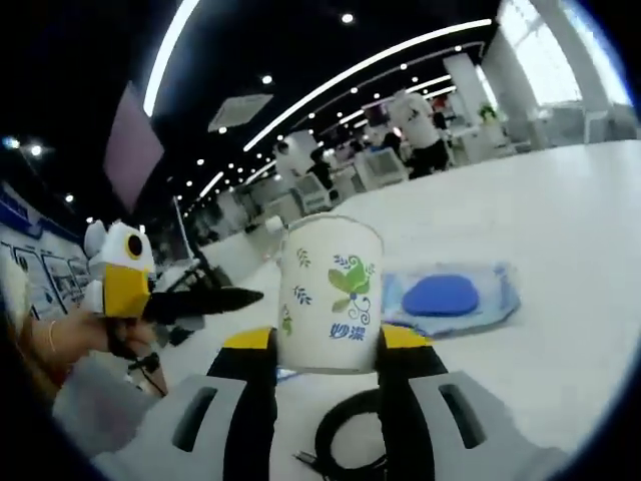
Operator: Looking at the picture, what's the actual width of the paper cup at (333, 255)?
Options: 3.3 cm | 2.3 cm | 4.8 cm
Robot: 4.8 cm
